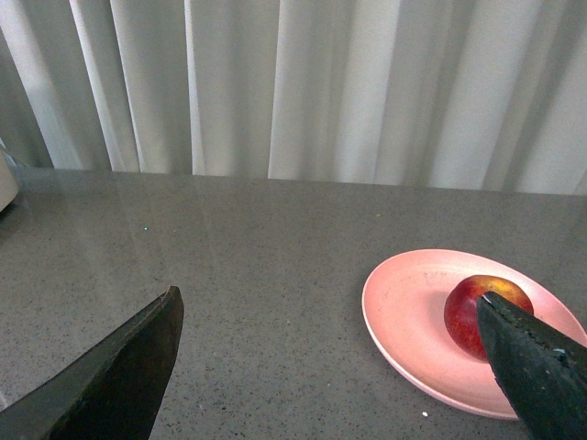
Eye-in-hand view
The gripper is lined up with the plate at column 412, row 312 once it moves 13 centimetres right and 23 centimetres down.
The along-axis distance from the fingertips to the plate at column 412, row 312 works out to 24 centimetres.
